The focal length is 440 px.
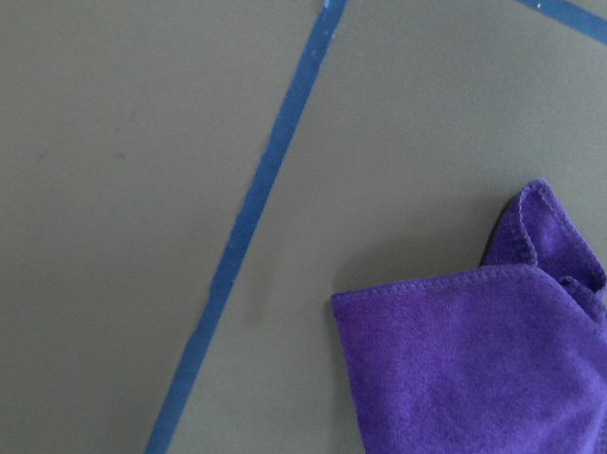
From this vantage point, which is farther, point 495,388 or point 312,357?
point 312,357

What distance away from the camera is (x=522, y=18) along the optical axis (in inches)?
8.13

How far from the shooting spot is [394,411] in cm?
18.1

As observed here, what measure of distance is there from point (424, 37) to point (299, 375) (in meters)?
0.170

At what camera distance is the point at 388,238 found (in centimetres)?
21.2

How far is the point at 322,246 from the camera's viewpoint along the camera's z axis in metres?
0.209

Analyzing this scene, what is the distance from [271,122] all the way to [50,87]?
0.316 ft

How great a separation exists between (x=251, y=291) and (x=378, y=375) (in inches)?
2.68

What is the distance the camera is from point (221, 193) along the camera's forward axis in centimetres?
20.2

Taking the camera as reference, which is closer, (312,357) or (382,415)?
(382,415)

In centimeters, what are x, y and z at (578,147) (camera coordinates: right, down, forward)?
(13.5, -3.9, 21.6)

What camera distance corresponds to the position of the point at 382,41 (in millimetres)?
202

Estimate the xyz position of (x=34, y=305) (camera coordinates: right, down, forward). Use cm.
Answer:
(-12.2, 3.5, 20.0)

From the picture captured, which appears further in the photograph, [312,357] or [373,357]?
[312,357]

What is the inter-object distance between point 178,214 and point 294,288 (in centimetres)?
6.4

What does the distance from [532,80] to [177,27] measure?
165mm

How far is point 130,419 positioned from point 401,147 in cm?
18.1

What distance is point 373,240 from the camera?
21.1 centimetres

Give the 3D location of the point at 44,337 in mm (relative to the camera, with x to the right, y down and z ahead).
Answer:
(-118, 50, 202)

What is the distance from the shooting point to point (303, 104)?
0.202 metres

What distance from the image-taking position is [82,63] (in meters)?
0.191
